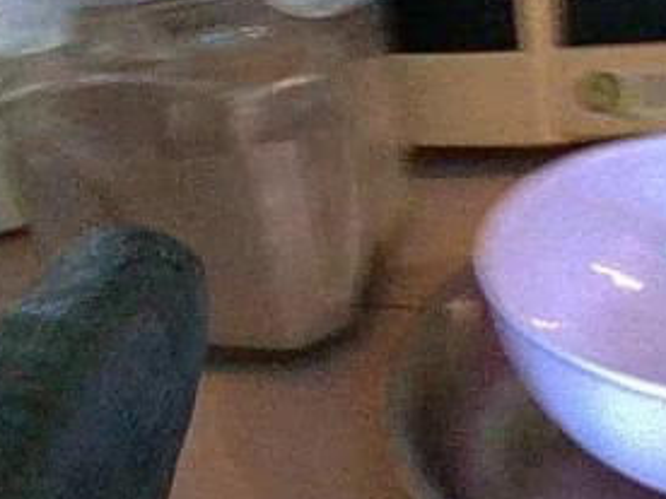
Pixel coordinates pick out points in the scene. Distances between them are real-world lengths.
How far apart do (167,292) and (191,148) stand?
21.3 centimetres

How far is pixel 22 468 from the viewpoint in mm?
68

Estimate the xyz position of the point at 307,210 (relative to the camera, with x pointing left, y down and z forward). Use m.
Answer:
(0.007, -0.012, 0.313)

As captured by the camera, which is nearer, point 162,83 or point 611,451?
point 611,451

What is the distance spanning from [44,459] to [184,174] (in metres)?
0.240

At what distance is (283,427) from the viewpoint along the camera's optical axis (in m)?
0.312

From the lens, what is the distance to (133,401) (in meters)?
0.083

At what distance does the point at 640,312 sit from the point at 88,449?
0.223 metres

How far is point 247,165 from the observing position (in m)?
0.300

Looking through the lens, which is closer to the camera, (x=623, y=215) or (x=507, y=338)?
(x=507, y=338)

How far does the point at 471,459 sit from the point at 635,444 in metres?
0.061

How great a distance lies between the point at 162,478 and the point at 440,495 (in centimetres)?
16.5

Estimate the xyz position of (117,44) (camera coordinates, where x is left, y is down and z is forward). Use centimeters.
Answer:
(6.2, -6.0, 29.1)

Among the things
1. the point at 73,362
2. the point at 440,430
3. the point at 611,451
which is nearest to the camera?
the point at 73,362

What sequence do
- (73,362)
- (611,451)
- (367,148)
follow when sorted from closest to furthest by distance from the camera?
(73,362) < (611,451) < (367,148)

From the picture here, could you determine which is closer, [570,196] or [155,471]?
[155,471]

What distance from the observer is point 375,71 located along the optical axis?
33.8 cm

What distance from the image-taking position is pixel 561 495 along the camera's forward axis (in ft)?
0.837

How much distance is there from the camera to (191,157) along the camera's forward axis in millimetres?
302

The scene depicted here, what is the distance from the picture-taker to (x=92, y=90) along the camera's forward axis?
297 millimetres

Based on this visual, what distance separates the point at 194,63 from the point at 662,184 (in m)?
0.148

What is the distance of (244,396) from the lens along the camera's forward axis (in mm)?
328

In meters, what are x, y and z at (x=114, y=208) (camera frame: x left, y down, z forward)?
(0.069, -0.013, 0.318)
